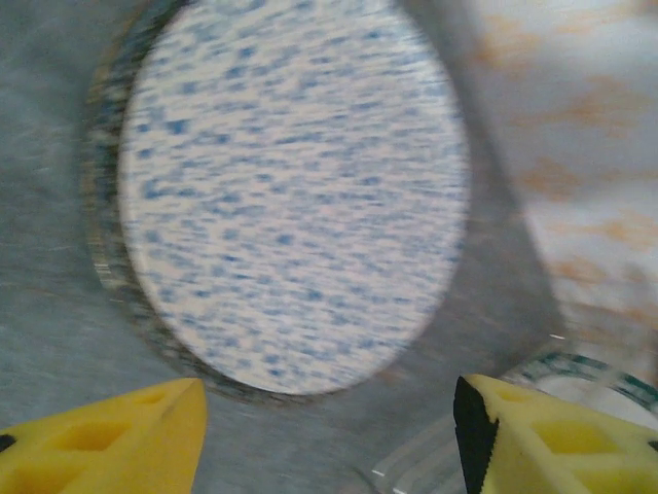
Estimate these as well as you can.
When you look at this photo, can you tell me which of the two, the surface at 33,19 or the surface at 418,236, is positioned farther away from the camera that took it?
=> The surface at 418,236
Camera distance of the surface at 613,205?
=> Roughly 0.383m
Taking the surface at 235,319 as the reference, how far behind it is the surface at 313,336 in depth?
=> Roughly 0.034m
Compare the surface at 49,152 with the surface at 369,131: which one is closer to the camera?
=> The surface at 49,152
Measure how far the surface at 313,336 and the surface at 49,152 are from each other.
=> Roughly 0.170m
